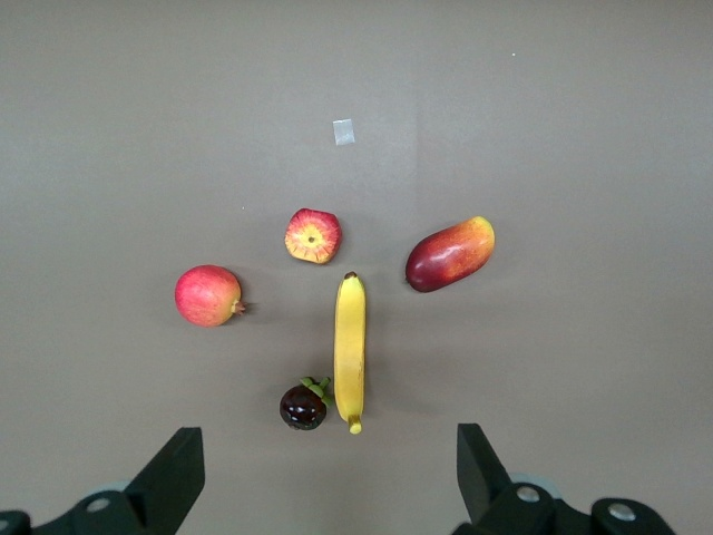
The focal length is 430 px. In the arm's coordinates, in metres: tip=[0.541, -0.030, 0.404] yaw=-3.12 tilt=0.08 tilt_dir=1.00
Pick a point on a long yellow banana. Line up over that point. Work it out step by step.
Long yellow banana: pixel (350, 317)
Spot straight below the gripper: (365, 272)
Gap right in the image ≈ -0.019 m
Gap up in the image ≈ -0.051 m
Image right, in the arm's axes = (cos(yaw), sin(yaw)) = (cos(-3.12), sin(-3.12)) = (-1.000, -0.022)
Image up, in the arm's axes = (-sin(yaw), cos(yaw)) = (0.022, -1.000)
Move = gap right · image right + gap up · image up = -0.019 · (-1.000, -0.022) + (-0.051) · (0.022, -1.000) = (0.018, 0.051) m
Goal = tip + move = (0.541, -0.030) + (0.018, 0.051) = (0.559, 0.021) m
Length of the move = √(0.018² + 0.051²) = 0.054 m
Lined up before moving (within 0.02 m)? 0.054 ≥ 0.02, so no
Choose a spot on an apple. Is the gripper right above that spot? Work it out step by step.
Apple: pixel (313, 236)
Spot straight below the gripper: (365, 272)
Gap right in the image ≈ -0.058 m
Gap up in the image ≈ 0.052 m
Image right, in the arm's axes = (cos(yaw), sin(yaw)) = (cos(-3.12), sin(-3.12)) = (-1.000, -0.022)
Image up, in the arm's axes = (-sin(yaw), cos(yaw)) = (0.022, -1.000)
Move = gap right · image right + gap up · image up = -0.058 · (-1.000, -0.022) + 0.052 · (0.022, -1.000) = (0.059, -0.051) m
Goal = tip + move = (0.541, -0.030) + (0.059, -0.051) = (0.600, -0.081) m
Length of the move = √(0.059² + (-0.051)²) = 0.078 m
Lined up (within 0.02 m)? 0.078 ≥ 0.02, so no
